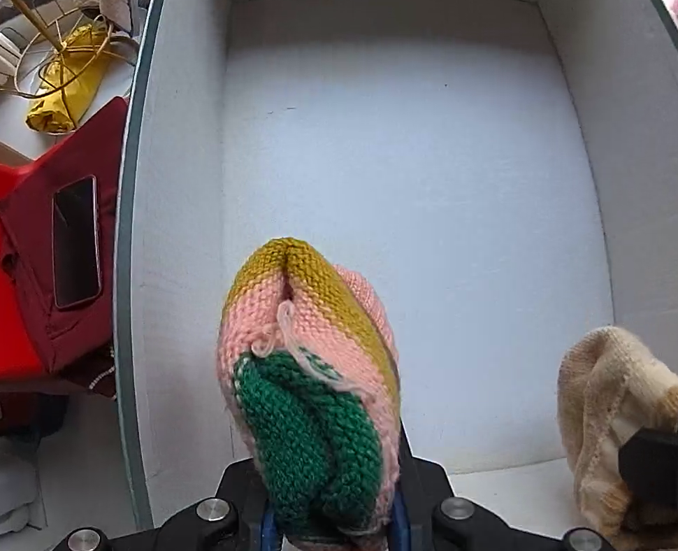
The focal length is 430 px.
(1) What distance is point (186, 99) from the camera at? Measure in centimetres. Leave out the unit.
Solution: 15
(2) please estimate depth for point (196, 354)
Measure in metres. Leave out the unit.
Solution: 0.15
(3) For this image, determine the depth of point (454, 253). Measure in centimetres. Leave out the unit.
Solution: 20
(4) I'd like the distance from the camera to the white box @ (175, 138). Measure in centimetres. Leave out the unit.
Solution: 14
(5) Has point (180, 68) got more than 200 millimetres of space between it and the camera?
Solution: Nope.
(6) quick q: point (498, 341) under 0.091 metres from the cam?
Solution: Nope.
